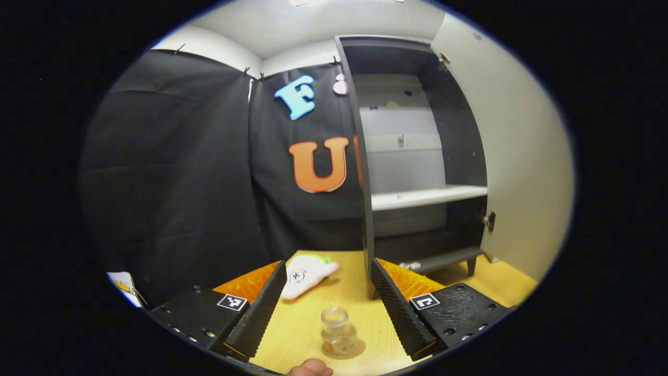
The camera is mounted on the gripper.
**How much farther from the camera is point column 427, row 199 than point column 389, row 297 (centimetres)? No need to be exact.**
About 23 cm

**Which one's nearer, point column 305, row 140 or point column 288, row 283?**
Point column 288, row 283

**From this vantage point, how far off is point column 201, row 238 (centimetres)? No need to be exact.**
About 53 cm

**Which is further into the scene, point column 226, row 91 or point column 361, row 131?**
Point column 226, row 91

